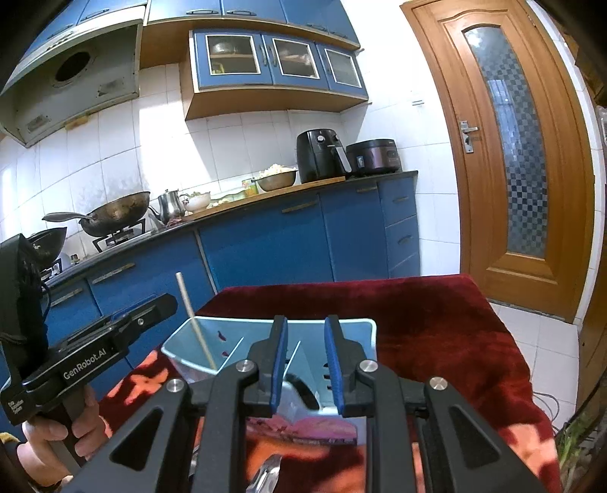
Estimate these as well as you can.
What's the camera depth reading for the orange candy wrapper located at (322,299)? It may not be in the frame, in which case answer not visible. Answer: not visible
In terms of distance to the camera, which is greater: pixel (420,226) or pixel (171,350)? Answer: Pixel (420,226)
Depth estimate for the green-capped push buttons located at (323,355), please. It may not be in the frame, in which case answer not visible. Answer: not visible
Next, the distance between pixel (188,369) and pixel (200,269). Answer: Around 53.2 cm
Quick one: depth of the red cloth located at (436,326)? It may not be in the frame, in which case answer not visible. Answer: Around 27.4 cm
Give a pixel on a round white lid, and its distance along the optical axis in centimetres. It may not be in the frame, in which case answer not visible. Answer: not visible
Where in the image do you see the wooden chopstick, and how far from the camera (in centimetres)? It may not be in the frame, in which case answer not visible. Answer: (193,318), 22.9 cm
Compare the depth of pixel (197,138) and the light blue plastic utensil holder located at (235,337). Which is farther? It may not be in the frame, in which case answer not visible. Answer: Pixel (197,138)
